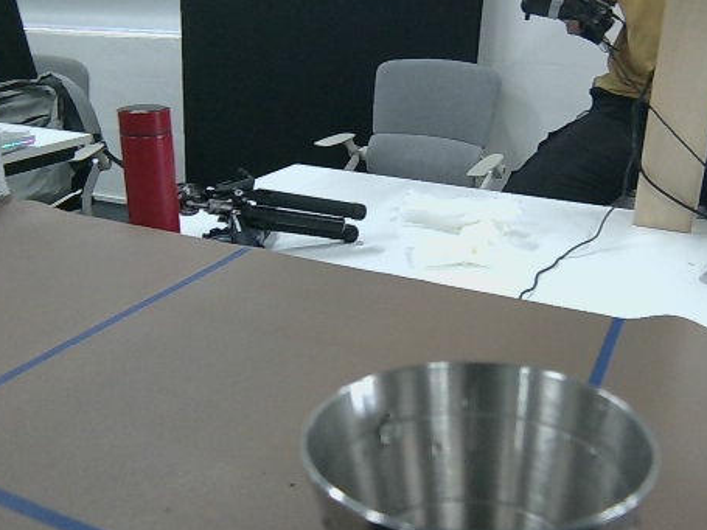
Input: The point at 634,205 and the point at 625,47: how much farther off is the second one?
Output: 0.271 m
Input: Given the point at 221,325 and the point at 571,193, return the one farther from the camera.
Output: the point at 571,193
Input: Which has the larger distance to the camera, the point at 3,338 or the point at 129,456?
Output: the point at 3,338
